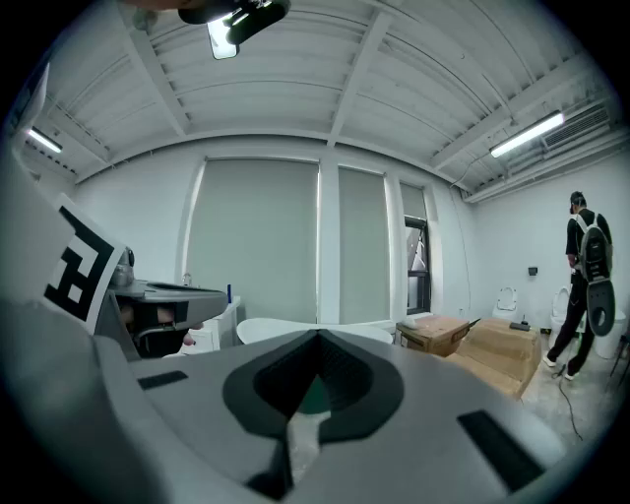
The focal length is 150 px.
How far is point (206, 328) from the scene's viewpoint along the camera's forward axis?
2.815 ft

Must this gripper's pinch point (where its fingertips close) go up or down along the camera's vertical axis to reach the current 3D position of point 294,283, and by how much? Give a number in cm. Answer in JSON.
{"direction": "down", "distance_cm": 24.2}

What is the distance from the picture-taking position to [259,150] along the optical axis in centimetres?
157.6

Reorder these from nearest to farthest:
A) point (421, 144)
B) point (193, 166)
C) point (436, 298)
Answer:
point (193, 166) < point (421, 144) < point (436, 298)

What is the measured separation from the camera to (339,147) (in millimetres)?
1703

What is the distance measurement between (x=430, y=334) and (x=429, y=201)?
2081mm

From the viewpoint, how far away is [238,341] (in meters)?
1.323

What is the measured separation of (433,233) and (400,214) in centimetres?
81.9

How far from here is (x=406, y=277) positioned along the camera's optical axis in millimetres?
1697

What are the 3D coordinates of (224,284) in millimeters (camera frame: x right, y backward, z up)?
(-1030, -1509, -316)

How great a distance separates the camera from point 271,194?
168.9 centimetres

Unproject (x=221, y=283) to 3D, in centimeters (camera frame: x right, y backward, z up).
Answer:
(-106.6, -150.4, -30.6)

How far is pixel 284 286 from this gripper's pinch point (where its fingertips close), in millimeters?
1587

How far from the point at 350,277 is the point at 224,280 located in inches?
58.03

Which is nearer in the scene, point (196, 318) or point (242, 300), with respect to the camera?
point (196, 318)

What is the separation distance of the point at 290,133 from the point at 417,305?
310.1cm

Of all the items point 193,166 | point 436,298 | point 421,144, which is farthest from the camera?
point 436,298

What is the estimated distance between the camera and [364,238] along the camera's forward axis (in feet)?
6.063

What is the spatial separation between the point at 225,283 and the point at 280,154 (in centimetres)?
172.4

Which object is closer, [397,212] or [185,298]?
[185,298]

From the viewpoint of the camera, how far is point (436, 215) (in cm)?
193.6

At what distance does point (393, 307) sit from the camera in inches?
69.91

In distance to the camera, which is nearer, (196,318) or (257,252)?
(196,318)

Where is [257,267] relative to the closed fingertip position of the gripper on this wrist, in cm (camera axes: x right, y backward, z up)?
(-65.1, -148.6, -6.3)

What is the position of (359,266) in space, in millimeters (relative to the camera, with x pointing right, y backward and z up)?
(539, -1807, -117)

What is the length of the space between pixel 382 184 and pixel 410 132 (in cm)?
84.2

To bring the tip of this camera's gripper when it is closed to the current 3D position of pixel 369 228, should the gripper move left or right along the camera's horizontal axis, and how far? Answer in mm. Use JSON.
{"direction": "right", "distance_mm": 704}
